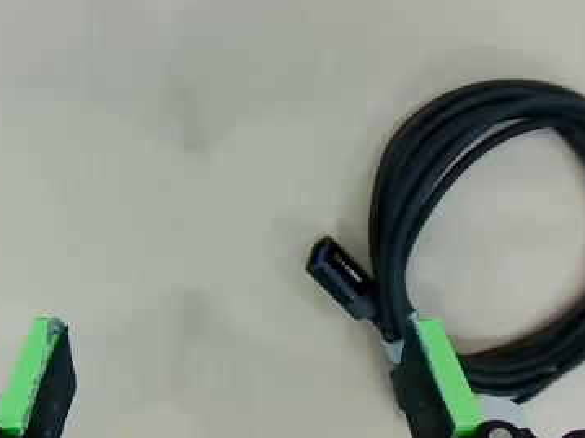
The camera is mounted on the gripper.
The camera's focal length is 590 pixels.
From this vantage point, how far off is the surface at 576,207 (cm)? 23.6 cm
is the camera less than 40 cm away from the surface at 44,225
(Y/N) Y
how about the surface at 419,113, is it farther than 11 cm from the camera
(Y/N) Y
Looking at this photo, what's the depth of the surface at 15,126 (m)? 0.199 m
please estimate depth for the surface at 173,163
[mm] 210 mm
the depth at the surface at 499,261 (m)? 0.237 m
